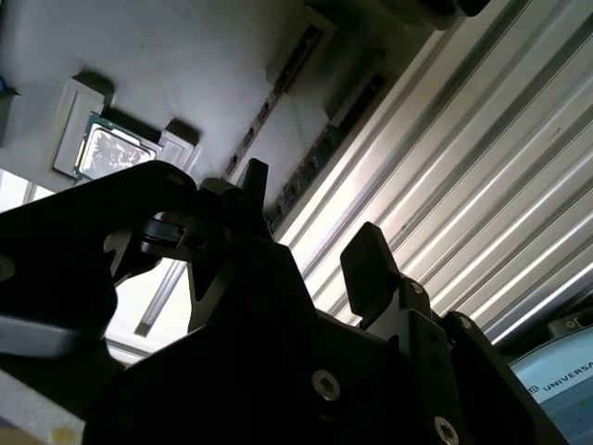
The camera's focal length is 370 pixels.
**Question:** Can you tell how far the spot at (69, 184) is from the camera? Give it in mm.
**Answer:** 196 mm

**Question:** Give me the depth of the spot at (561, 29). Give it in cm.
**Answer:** 18.3 cm

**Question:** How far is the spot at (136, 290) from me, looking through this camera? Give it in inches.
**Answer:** 10.2 in

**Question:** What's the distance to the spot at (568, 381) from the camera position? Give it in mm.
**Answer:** 278 mm

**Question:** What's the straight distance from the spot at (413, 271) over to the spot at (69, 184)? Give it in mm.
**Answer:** 223 mm

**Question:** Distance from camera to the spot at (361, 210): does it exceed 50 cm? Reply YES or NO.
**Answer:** NO

